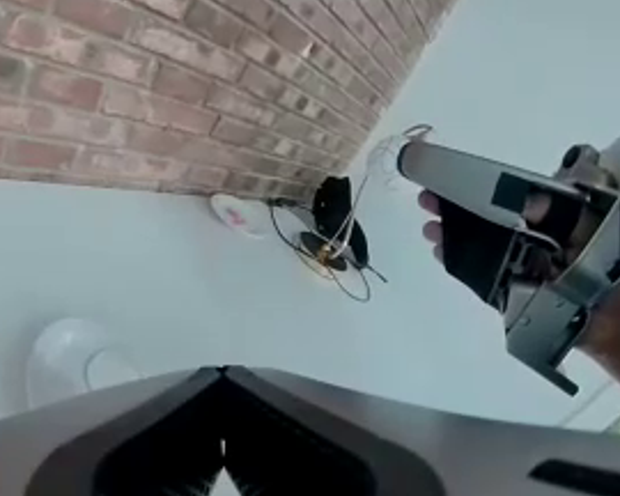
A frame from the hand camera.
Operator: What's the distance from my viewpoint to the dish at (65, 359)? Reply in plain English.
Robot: The distance from the camera to the dish at (65, 359) is 28.6cm.
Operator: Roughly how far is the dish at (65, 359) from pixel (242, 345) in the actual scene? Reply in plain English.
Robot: The distance of the dish at (65, 359) from pixel (242, 345) is about 25.5cm.
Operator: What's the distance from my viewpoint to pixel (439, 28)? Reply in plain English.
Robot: Relative to the camera, pixel (439, 28) sits at a depth of 102.3cm.
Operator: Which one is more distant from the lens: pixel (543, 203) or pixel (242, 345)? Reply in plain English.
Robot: Of the pair pixel (543, 203) and pixel (242, 345), the one farther out is pixel (242, 345).
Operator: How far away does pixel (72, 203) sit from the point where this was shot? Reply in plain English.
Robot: From the lens, pixel (72, 203) is about 45.9cm away.
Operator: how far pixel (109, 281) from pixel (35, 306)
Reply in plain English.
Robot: From pixel (109, 281) to pixel (35, 306) it is 11.1cm.
